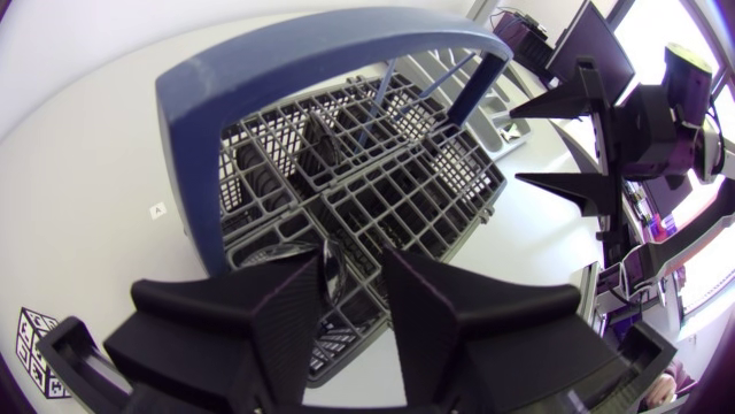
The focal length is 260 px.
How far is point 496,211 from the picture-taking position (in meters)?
0.357

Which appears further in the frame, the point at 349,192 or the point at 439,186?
the point at 439,186

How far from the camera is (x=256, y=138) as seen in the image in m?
0.148

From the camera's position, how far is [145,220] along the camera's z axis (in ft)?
0.639

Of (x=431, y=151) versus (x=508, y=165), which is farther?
(x=508, y=165)

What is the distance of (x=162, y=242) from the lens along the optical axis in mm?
193

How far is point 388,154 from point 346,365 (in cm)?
12.6

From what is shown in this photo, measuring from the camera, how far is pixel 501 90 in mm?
539

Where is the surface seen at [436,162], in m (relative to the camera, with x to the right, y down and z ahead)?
(0.058, -0.018, 0.183)

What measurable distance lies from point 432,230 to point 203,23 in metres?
0.577

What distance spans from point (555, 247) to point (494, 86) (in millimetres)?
402

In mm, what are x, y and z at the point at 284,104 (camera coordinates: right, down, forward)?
(-50, -58, 169)

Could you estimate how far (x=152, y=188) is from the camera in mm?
214

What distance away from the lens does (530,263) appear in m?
0.324

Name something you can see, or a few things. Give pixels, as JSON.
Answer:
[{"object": "shiny utensil", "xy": [331, 273]}]

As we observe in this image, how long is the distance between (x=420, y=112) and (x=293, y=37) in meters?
0.188

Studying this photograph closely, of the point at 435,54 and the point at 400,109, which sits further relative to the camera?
the point at 435,54

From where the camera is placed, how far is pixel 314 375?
89mm
